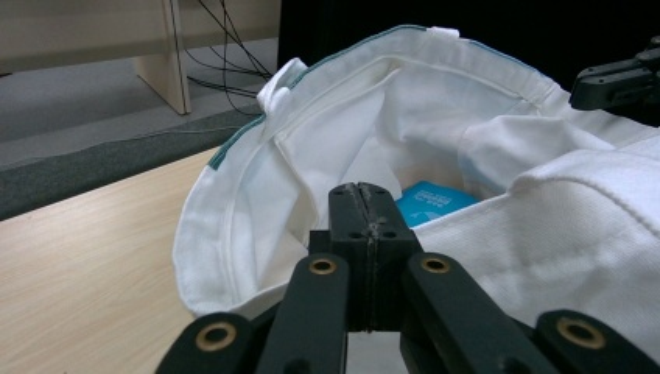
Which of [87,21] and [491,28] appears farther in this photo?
[87,21]

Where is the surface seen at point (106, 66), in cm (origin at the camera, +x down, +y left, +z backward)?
(-68.8, 127.1, -191.5)

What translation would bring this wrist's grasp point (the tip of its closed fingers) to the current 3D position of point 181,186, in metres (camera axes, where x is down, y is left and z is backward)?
(-0.007, 0.202, -0.325)

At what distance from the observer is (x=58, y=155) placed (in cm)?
131.6

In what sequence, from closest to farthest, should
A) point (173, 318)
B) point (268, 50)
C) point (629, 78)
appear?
point (629, 78) → point (173, 318) → point (268, 50)

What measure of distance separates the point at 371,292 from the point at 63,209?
1.410ft

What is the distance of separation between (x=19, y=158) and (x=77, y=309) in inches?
53.79

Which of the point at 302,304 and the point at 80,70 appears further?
the point at 80,70

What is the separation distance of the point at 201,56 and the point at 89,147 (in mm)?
962

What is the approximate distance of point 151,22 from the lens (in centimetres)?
136.2

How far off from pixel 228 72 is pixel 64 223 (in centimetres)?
182.8

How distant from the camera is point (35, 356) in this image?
0.267m

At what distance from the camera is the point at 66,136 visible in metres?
1.403

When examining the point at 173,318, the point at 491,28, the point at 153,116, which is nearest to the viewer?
the point at 173,318

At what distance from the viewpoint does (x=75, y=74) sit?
1.797m

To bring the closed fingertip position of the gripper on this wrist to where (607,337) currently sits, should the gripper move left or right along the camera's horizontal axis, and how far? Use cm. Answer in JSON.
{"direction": "right", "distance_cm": 3.5}

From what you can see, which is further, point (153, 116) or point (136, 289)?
point (153, 116)

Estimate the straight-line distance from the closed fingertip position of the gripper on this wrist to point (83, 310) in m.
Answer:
0.314

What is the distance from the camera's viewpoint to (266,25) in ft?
5.786

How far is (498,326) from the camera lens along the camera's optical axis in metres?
0.054

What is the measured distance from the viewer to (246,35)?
5.591ft

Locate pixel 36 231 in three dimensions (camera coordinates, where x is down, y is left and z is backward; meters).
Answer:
(0.047, 0.306, -0.351)

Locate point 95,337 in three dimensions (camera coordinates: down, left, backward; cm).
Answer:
(12.8, 19.8, -28.4)

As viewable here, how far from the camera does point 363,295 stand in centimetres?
8.0

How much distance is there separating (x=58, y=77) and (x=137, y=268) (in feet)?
6.450

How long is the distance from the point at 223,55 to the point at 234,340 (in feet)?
7.554

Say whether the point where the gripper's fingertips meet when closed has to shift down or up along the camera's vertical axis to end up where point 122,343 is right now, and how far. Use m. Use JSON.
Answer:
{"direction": "down", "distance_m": 0.127}
